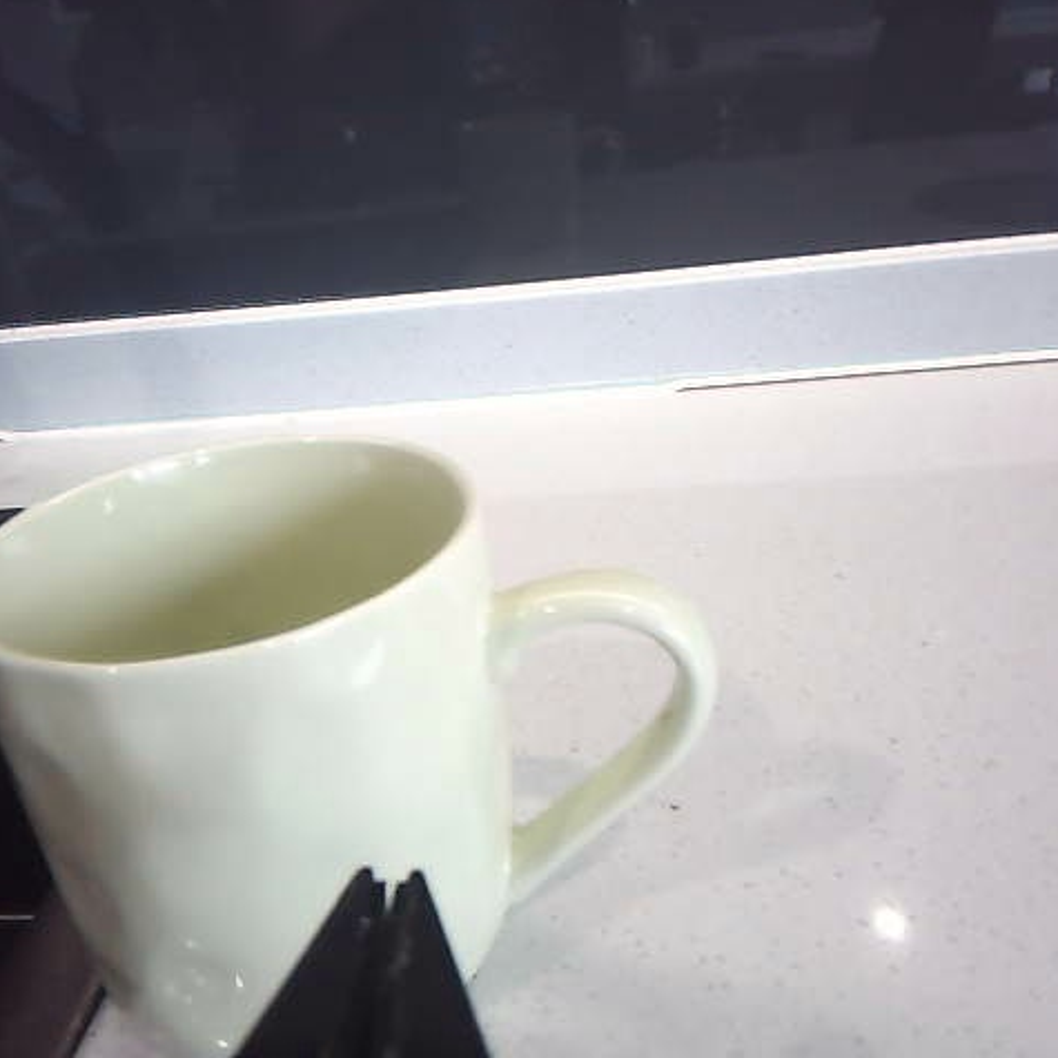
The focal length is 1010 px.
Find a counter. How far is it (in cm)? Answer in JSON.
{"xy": [925, 722], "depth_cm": 24.9}
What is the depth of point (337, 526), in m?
0.206
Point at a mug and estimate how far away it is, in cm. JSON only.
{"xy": [243, 704], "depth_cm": 13.9}
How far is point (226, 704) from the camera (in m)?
0.139
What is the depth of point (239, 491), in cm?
20.6
